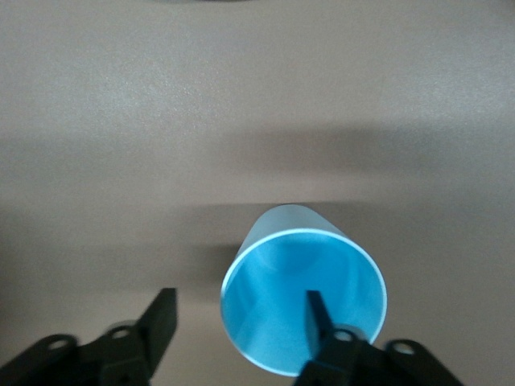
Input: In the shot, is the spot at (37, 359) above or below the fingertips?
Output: The spot at (37, 359) appears below the fingertips in the shot.
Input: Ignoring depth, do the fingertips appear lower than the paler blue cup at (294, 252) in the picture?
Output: Yes.
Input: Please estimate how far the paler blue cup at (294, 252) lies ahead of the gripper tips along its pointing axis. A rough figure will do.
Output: 6 centimeters or so.
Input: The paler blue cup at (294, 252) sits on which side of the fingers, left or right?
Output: Right, no doubt.
